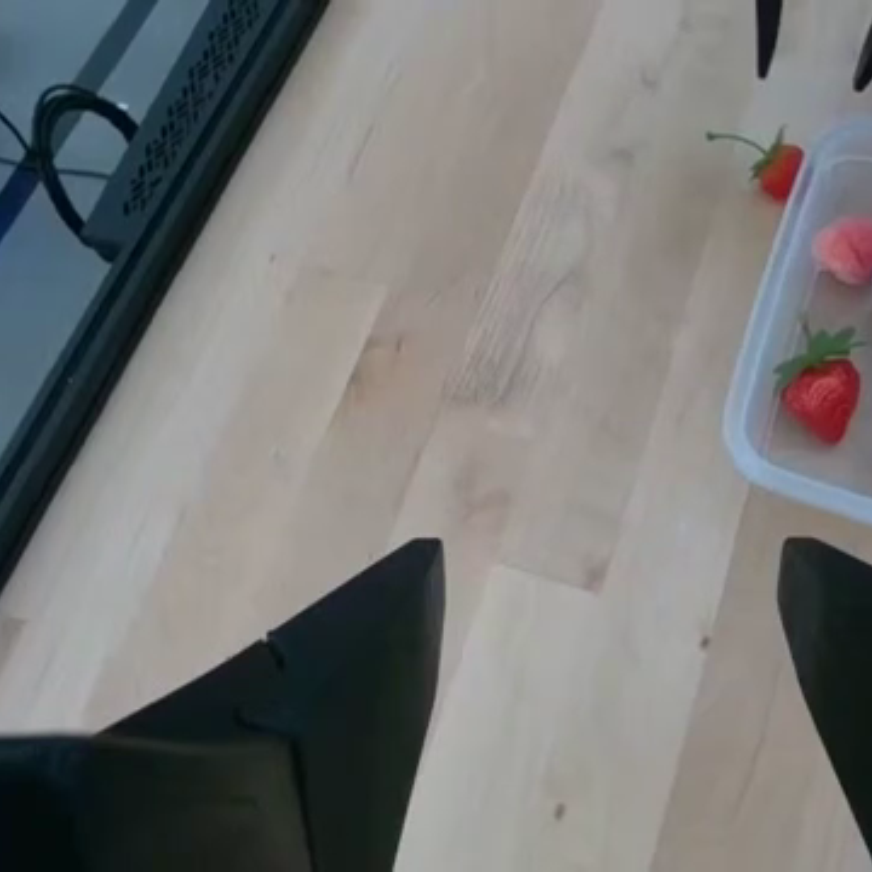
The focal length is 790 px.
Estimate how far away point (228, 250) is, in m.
0.402
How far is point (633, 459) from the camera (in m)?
0.343
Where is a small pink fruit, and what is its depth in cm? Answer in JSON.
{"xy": [851, 248], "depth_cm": 34.1}
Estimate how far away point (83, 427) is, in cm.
36.8
